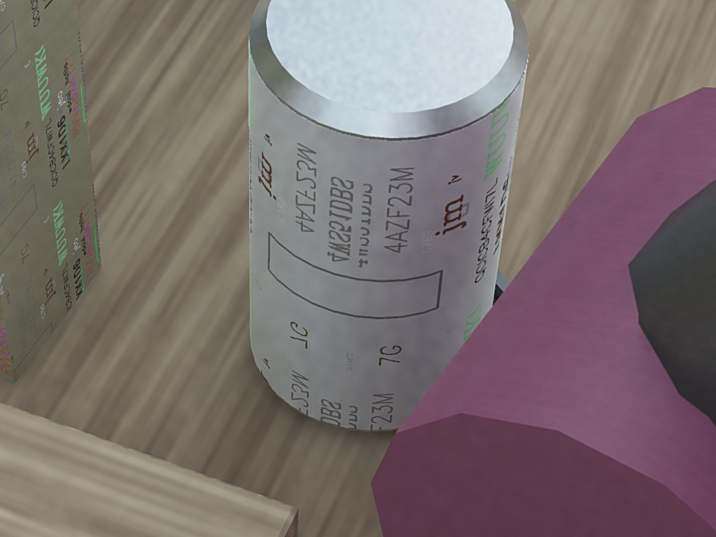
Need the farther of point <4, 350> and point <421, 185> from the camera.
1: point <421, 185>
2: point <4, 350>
2: point <4, 350>
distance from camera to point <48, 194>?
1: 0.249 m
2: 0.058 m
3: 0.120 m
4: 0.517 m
4: 0.517 m
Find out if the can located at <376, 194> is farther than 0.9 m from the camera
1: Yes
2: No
2: No
